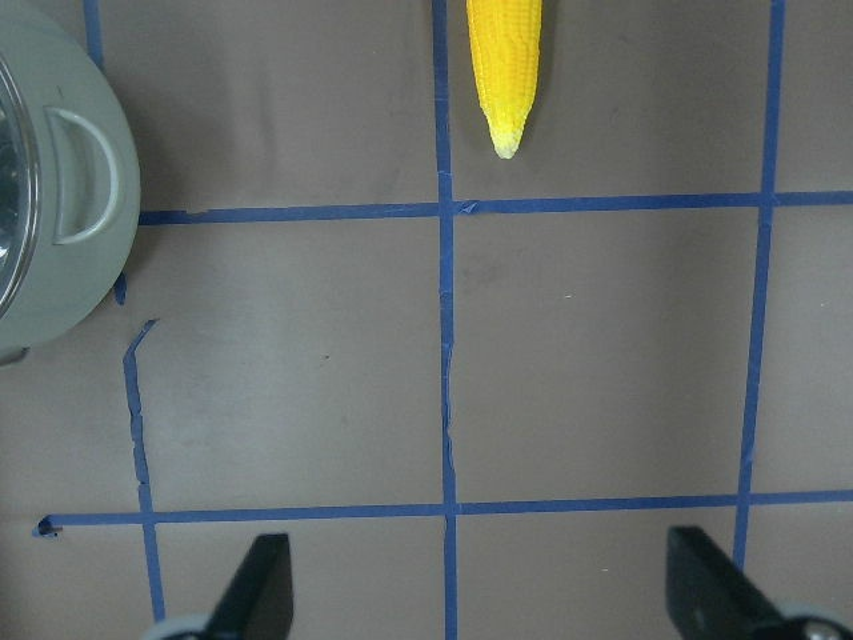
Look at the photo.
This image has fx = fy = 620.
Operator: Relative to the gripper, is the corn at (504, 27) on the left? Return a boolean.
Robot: false
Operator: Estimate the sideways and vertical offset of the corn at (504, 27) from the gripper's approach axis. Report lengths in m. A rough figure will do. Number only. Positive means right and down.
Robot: [0.03, -0.22]
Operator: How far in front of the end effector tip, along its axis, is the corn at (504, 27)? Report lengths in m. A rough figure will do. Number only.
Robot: 0.25
